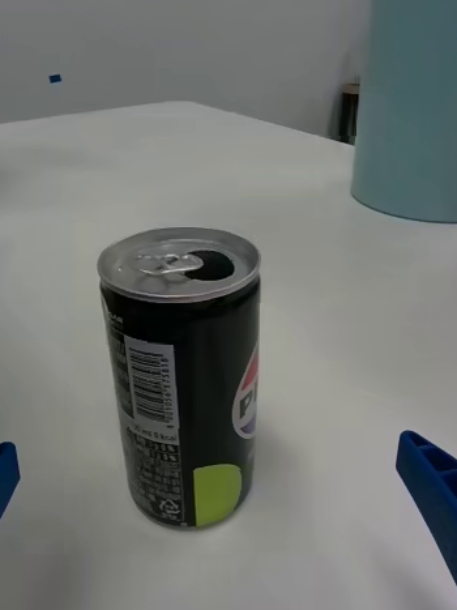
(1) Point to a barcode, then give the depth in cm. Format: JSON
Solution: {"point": [153, 385], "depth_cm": 15.9}
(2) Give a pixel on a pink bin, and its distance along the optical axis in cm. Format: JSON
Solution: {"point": null, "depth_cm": null}
